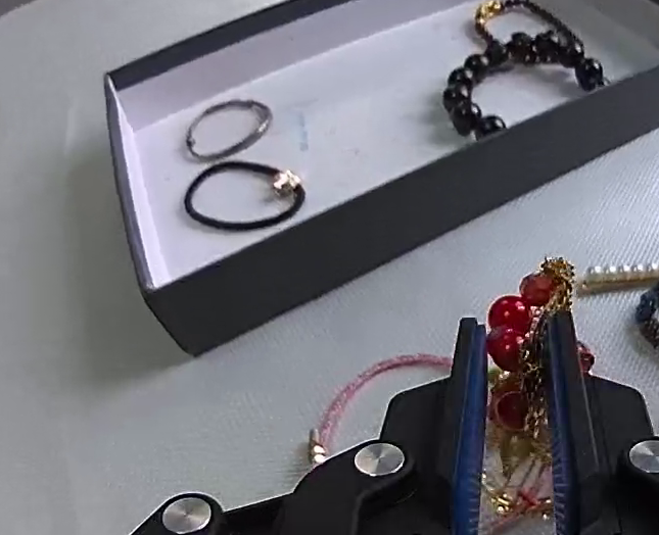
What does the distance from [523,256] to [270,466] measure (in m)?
0.124

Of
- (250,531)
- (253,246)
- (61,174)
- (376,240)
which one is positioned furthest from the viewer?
(61,174)

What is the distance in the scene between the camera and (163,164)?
31.9 cm

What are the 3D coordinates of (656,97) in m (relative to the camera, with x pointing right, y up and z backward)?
(0.146, 0.076, -0.248)

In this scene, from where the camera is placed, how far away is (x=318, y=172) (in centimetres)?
29.0

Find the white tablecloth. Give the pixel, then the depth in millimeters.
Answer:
(10, 327), 274 millimeters

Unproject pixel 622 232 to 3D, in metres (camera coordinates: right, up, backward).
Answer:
(0.117, 0.013, -0.232)

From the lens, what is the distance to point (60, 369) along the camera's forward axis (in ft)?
0.828

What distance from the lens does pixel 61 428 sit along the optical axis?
0.765ft

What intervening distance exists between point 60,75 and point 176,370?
0.291 metres

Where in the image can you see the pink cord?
(367, 391)

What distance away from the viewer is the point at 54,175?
343mm

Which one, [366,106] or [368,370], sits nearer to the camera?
[368,370]

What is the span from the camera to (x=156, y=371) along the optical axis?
0.241 m

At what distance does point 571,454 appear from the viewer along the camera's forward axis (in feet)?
0.249

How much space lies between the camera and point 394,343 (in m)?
0.226

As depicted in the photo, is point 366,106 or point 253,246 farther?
point 366,106

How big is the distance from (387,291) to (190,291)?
0.075m

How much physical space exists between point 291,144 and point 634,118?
0.541 feet
